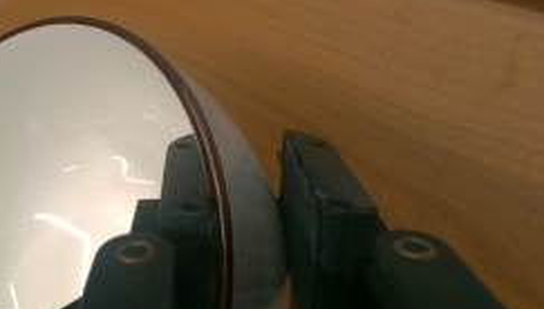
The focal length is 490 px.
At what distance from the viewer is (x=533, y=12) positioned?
155 millimetres

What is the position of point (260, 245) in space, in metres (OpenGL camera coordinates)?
(-0.002, -0.015, -0.082)

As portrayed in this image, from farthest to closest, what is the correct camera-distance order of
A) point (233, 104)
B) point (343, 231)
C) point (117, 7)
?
point (117, 7)
point (233, 104)
point (343, 231)

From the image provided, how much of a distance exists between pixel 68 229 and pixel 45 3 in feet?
0.442

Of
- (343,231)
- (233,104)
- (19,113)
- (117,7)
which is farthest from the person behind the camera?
(117,7)

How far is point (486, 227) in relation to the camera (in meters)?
0.144

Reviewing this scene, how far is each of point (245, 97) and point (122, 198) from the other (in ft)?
0.193

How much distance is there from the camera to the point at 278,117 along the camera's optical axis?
17.3cm

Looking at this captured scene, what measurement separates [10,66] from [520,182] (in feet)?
0.468

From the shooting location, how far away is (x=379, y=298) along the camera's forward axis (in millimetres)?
67

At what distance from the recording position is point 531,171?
145mm

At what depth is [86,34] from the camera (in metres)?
0.108

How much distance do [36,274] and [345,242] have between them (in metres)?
0.125

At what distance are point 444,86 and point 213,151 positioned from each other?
101mm

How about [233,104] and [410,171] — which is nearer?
[410,171]

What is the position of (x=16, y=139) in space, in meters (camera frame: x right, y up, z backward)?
(-0.075, 0.004, -0.135)

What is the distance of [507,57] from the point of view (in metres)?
0.154

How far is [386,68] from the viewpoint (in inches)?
6.52

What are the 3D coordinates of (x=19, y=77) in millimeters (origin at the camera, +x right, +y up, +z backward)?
(-67, 20, -121)

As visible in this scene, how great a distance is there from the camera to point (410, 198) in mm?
153

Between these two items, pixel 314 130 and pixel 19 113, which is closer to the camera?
pixel 19 113

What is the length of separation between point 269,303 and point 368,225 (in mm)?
22

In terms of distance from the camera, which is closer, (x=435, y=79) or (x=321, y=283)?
(x=321, y=283)
